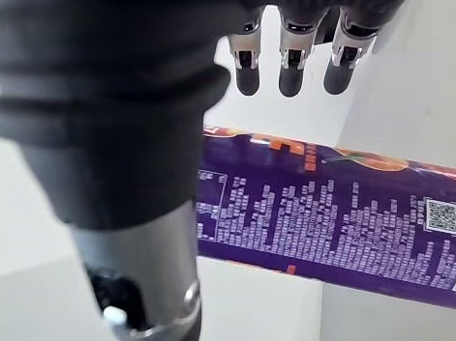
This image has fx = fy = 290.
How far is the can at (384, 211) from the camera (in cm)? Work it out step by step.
True size ≈ 5.5 cm
Opposite edges: (371, 291), (394, 159)
Size in pixels = sqrt((394 - 371)^2 + (291 - 159)^2) = 134 px
Depth = focal length * true size / size in pixels = 290 * 5.5 / 134 = 11.9 cm
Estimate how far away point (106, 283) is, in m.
0.07
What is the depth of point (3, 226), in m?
0.67
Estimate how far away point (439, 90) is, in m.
0.27
